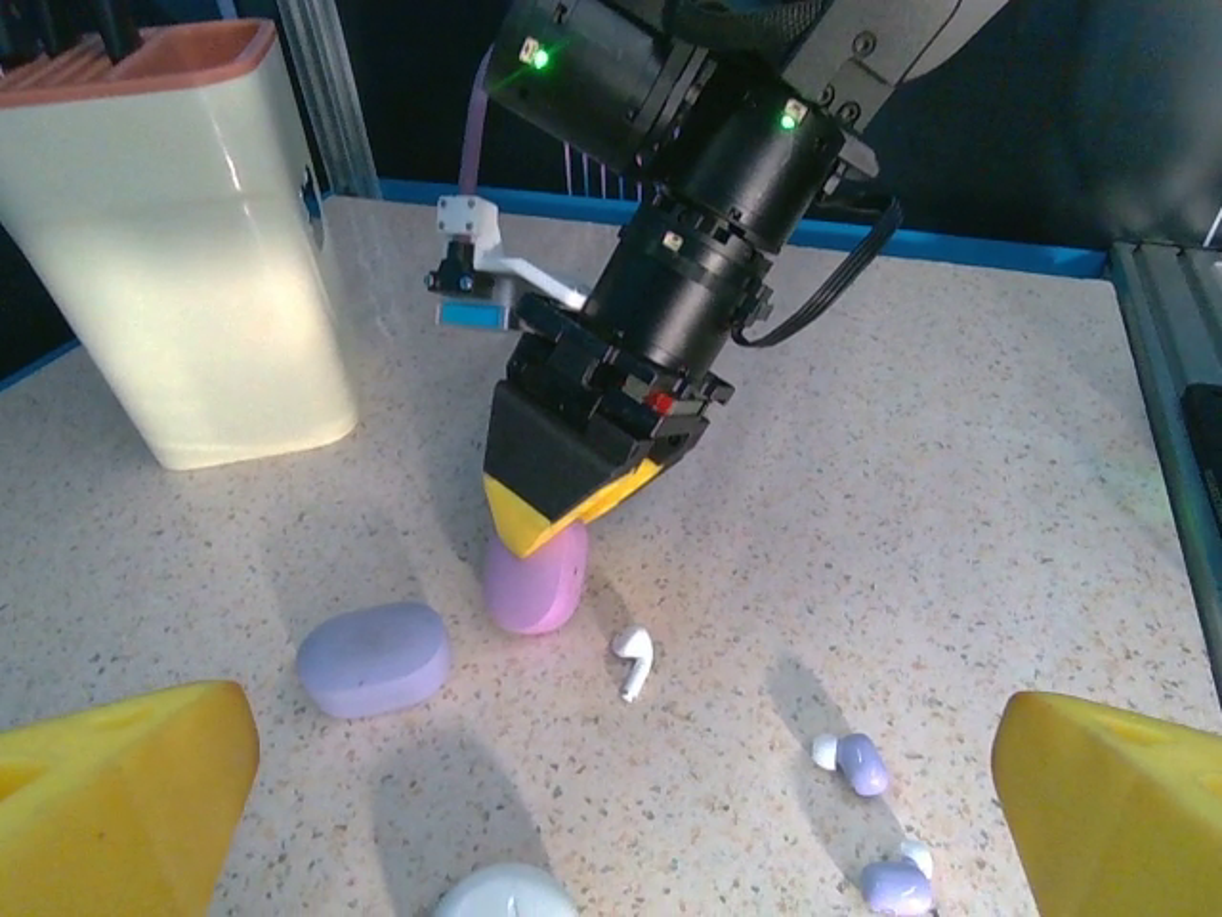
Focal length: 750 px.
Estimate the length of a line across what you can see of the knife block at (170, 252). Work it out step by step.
Actual size ≈ 20.4 cm
Endpoints: (124, 61), (223, 464)
Size in pixels = √((223 - 124)² + (464 - 61)²) = 415 px
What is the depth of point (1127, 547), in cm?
34.6
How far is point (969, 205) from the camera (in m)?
0.615
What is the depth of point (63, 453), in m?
0.445
